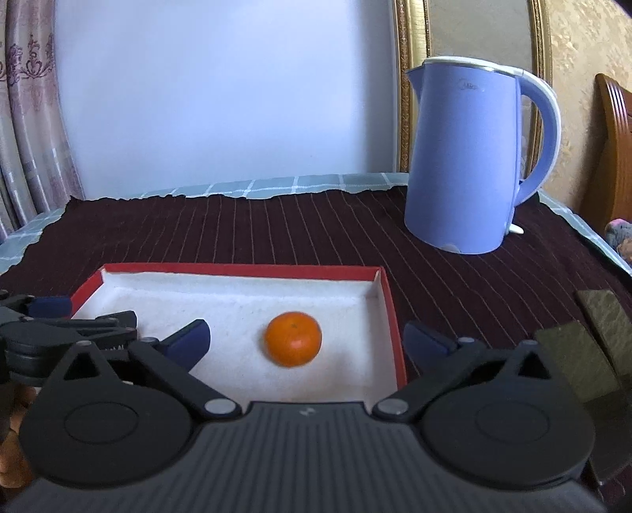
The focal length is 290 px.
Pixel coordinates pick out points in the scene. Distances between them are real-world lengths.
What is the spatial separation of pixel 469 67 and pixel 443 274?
0.739ft

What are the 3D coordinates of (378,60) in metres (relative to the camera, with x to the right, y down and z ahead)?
(0.177, -0.470, 0.601)

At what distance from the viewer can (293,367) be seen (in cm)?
20.8

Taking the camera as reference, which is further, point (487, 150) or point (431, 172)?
point (431, 172)

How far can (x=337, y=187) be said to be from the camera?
0.52 m

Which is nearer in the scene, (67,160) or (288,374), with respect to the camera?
(288,374)

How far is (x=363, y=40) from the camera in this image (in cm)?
57.8

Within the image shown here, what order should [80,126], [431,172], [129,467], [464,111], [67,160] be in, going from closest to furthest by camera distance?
[129,467], [464,111], [431,172], [80,126], [67,160]

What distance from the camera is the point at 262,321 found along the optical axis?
0.25 metres

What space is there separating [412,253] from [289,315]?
18.4 cm

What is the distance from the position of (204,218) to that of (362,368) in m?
0.34

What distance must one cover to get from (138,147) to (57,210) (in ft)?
1.13

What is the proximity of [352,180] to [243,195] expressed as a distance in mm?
207

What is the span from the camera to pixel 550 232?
1.101 feet

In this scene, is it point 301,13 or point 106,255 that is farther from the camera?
point 301,13

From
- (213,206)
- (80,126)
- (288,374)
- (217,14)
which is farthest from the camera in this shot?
(80,126)

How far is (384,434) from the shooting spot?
0.156 ft

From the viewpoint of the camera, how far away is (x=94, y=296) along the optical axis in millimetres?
266

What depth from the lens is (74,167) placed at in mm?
872

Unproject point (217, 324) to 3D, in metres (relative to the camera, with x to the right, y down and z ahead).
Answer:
(-0.079, 0.066, 0.249)

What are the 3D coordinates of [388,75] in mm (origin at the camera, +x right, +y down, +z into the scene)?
(203, -437, 618)

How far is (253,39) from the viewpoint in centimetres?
60.9

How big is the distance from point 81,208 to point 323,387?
2.291ft
